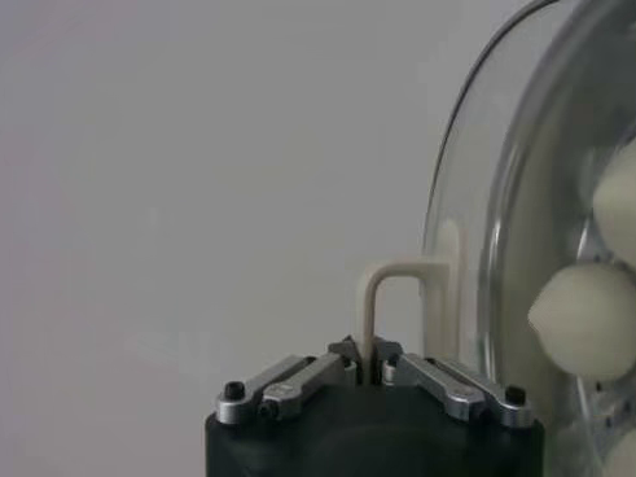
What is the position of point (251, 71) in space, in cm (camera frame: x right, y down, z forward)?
(-6.9, -17.5, 45.4)

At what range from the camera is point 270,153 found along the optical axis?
0.465 m

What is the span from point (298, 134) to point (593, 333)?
1.101ft

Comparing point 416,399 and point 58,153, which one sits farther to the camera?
point 58,153

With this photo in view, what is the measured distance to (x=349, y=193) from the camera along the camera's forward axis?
47.8 cm

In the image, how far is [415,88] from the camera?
0.454 metres

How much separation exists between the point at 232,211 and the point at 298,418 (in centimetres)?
35.1

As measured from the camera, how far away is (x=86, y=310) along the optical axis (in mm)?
501

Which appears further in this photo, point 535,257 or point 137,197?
point 137,197

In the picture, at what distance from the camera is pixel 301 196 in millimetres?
475

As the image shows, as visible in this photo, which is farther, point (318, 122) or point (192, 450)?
point (192, 450)

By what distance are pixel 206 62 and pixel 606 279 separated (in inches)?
16.30

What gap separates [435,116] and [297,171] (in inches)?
6.43

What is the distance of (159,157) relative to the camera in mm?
469

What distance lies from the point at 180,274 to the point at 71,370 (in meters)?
0.174

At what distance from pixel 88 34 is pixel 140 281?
265 millimetres

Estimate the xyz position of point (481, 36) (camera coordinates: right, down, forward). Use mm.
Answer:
(175, -216, 445)

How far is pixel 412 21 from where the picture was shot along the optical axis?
1.458 ft

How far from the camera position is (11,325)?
1.664 feet

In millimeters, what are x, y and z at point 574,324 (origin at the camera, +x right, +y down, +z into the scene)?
(149, 50, 237)

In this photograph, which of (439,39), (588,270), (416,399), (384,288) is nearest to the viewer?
(416,399)

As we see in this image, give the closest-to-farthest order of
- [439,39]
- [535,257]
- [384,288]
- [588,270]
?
[588,270] → [535,257] → [439,39] → [384,288]

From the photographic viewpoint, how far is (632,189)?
16.9 cm
